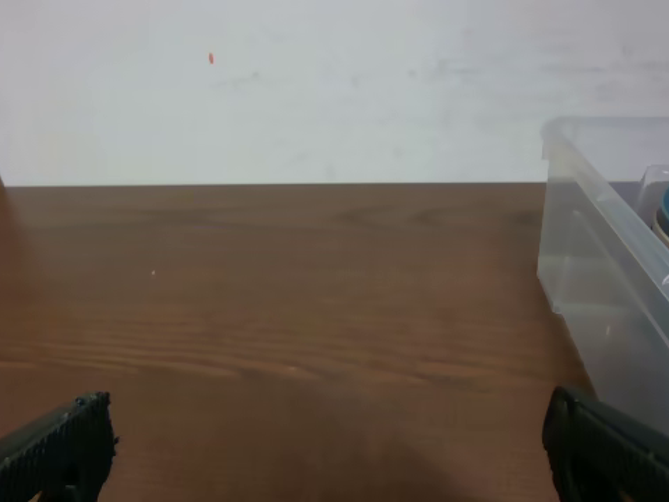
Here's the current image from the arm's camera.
[request] Estimate the distance between the camera and the point at (2,290).
A. 0.43 m
B. 0.98 m
C. 0.28 m
D. 0.65 m
[reply] A
[request] Let me know the depth of the point at (188,452).
A. 0.60 m
B. 0.06 m
C. 0.28 m
D. 0.13 m
[reply] C
[request] Give me the depth of the point at (630,442).
A. 0.04 m
B. 0.07 m
[reply] B
[request] Tell me by how much the point at (374,101) is farther from the camera than the point at (573,229).
A. 0.93 m
B. 1.83 m
C. 0.24 m
D. 0.47 m
[reply] C
[request] Is it the point at (276,434) or the point at (378,338) that's closer to the camera?
A. the point at (378,338)
B. the point at (276,434)
[reply] B
[request] Length of the straight line joining the point at (630,442) and the point at (374,101)?
A. 2.66 m
B. 0.54 m
C. 1.56 m
D. 0.92 m
[reply] B
